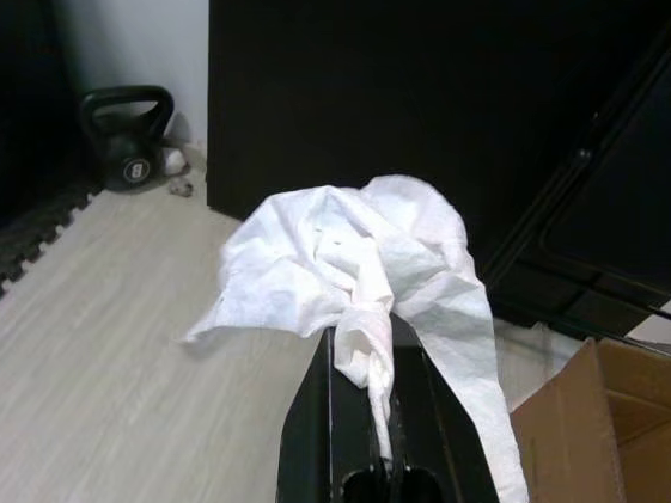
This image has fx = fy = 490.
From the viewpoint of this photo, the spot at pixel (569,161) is 689 mm away.
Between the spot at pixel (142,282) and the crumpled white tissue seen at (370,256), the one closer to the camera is the crumpled white tissue seen at (370,256).
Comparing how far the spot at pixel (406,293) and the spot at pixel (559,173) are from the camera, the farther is the spot at pixel (559,173).
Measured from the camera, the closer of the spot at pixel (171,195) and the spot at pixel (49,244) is the spot at pixel (49,244).
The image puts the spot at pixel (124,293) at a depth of 950 mm.
